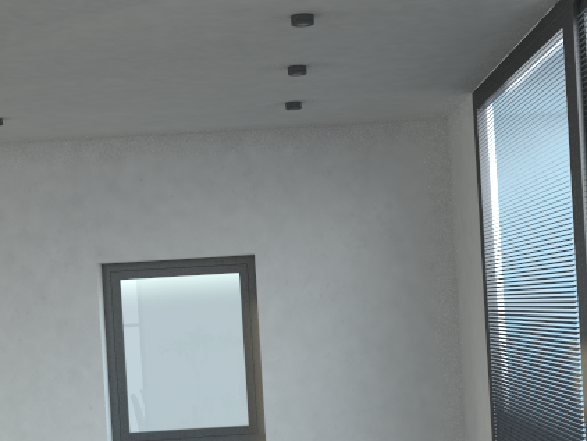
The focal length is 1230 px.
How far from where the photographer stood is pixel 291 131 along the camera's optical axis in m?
7.11

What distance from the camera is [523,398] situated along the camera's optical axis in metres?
5.35

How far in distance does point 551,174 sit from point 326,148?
259 cm

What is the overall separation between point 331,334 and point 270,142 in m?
1.15

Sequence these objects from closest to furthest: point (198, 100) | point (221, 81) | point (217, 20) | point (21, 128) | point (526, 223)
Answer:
point (217, 20)
point (526, 223)
point (221, 81)
point (198, 100)
point (21, 128)

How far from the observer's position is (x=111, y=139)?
709 cm

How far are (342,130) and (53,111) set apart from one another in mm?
1776

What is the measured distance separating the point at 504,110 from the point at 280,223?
6.34 ft

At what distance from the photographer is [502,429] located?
5.83 meters

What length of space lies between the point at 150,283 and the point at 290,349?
925mm

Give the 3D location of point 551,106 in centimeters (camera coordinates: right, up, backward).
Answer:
(96, 42, -460)

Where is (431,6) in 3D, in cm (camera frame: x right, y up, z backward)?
(48, 74, -435)

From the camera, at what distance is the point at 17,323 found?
7.01 m

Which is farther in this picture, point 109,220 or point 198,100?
point 109,220

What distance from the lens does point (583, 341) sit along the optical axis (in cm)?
421

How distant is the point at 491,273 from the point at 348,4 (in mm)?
2140

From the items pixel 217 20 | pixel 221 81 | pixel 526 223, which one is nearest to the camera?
pixel 217 20

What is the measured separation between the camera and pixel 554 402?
4691 mm

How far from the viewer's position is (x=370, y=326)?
23.1ft

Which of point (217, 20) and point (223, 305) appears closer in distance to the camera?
point (217, 20)

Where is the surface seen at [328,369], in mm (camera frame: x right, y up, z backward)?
(204, -852, -7020)

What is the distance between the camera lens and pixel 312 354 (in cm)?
702

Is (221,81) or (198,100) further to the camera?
(198,100)
